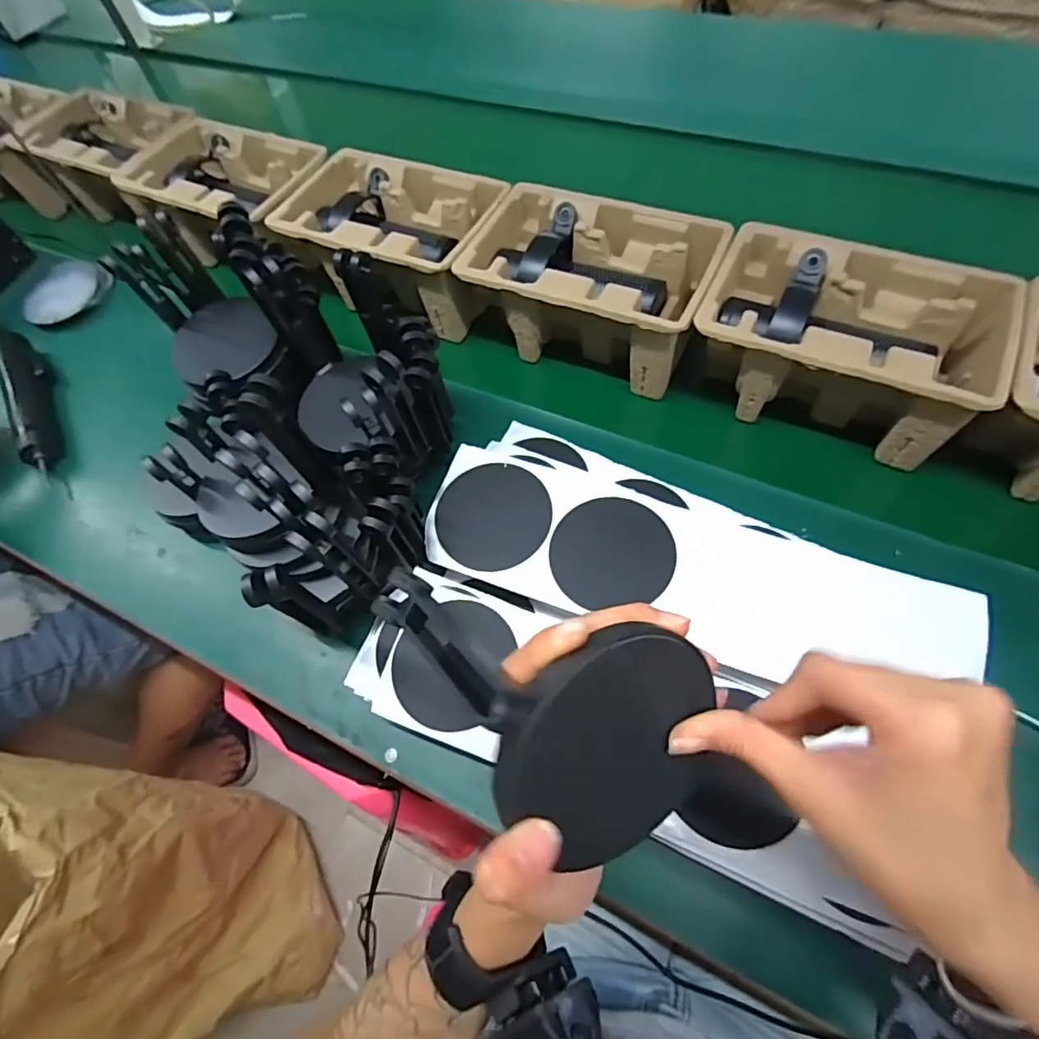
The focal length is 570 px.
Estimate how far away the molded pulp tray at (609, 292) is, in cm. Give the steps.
Opposite edges: (456, 254), (691, 326)
Actual span ≈ 24.5 cm
Apparent span = sqrt((691 - 456)^2 + (326 - 254)^2) = 246 px
Depth = focal length * actual span / apparent span = 570 * 24.5 / 246 = 56.8 cm
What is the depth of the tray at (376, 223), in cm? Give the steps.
Opposite edges: (265, 224), (508, 185)
Actual span ≈ 27.6 cm
Apparent span = sqrt((508 - 265)^2 + (224 - 185)^2) = 246 px
Depth = focal length * actual span / apparent span = 570 * 27.6 / 246 = 64.0 cm
